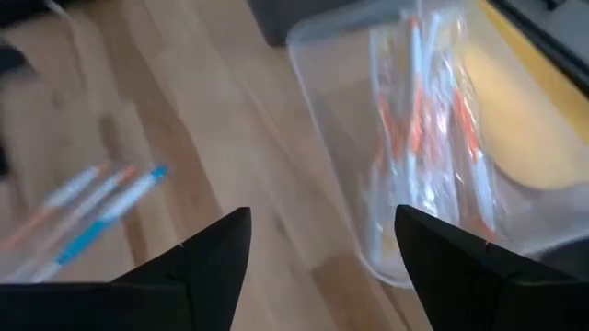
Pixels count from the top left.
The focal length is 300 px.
The surface at (264, 257) lies at roughly 24.2 cm from the camera.
The surface at (271, 203) lies at roughly 25.9 cm from the camera.
The surface at (294, 21) lies at roughly 30.4 cm from the camera.
The surface at (408, 306) lies at roughly 21.5 cm from the camera.
The surface at (34, 114) lies at roughly 33.6 cm from the camera.
The surface at (496, 154) lies at roughly 24.8 cm from the camera.
The estimated distance from the surface at (34, 114) to the surface at (264, 257) is 32.0 cm.
The surface at (140, 196) has a depth from the camera of 27.8 cm.
